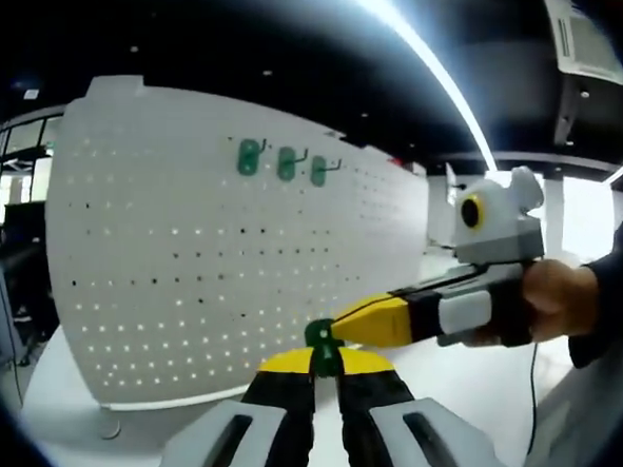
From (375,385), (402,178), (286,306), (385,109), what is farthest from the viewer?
(385,109)

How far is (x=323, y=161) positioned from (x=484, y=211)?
22.6 cm

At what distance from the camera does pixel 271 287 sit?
27.5 cm

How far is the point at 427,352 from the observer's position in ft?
1.185

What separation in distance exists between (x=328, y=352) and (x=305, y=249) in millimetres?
199

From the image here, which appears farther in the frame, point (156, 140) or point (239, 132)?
point (239, 132)

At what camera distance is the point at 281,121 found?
0.258 m

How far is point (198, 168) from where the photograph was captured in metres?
0.207

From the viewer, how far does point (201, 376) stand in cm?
21.8

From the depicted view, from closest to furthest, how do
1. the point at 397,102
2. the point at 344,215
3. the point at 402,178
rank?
the point at 344,215 → the point at 402,178 → the point at 397,102

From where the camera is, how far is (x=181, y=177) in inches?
7.75

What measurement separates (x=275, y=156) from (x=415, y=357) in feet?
1.380

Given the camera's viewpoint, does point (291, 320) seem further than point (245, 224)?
Yes

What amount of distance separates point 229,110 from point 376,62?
103.68 inches

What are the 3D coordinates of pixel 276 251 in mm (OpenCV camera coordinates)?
(-43, 22, 275)

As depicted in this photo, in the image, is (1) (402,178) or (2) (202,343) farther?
(1) (402,178)

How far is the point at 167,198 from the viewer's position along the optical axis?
190 millimetres

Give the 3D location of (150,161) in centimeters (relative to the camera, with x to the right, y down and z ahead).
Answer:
(-16.2, -7.3, 17.3)

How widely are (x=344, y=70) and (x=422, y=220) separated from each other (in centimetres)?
251.3

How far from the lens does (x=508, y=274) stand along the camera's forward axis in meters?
0.092

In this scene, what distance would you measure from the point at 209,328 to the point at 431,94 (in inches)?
133.75

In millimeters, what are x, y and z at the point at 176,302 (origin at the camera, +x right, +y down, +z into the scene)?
(-147, 72, 202)

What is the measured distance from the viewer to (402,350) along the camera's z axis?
1.249 feet
